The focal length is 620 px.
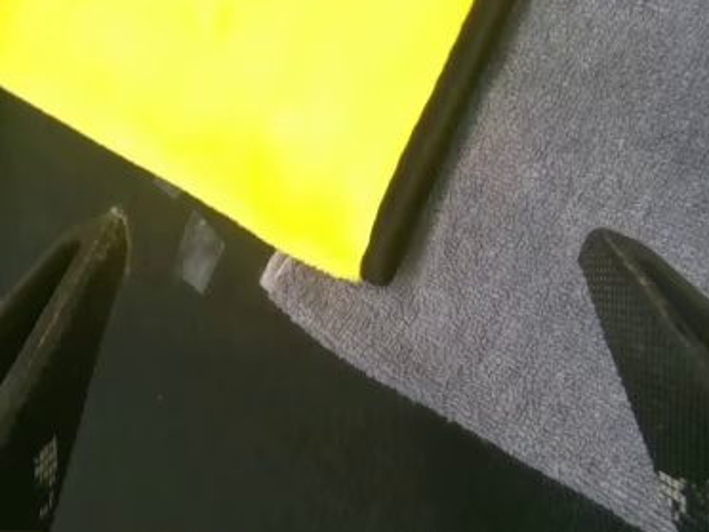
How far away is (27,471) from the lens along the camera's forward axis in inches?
3.12

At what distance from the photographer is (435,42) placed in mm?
192

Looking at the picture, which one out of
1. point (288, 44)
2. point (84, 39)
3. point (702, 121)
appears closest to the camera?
point (702, 121)

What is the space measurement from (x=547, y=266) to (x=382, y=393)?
7.0 centimetres

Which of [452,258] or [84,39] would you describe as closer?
[452,258]

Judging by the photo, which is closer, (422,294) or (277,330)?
(422,294)

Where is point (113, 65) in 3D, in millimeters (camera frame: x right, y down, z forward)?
(-101, -83, 250)

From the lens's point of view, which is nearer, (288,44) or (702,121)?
(702,121)

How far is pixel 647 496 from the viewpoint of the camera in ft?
0.59

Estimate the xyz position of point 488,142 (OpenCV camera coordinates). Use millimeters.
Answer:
(40, -38, 193)

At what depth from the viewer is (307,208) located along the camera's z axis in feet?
0.70

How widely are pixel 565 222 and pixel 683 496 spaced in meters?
0.10

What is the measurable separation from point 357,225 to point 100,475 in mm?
173

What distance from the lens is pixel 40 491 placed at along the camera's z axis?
85 mm

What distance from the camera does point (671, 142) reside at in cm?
17.3

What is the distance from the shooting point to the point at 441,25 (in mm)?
192

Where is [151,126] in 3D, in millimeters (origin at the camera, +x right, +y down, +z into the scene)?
(-82, -56, 243)

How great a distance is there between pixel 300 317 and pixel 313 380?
0.02m

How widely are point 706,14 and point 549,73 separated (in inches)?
1.56

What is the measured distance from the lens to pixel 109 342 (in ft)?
0.87

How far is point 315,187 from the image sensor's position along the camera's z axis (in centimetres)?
21.2

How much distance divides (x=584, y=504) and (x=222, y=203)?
0.15 m

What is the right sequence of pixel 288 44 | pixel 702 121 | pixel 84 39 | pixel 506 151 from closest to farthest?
pixel 702 121 < pixel 506 151 < pixel 288 44 < pixel 84 39
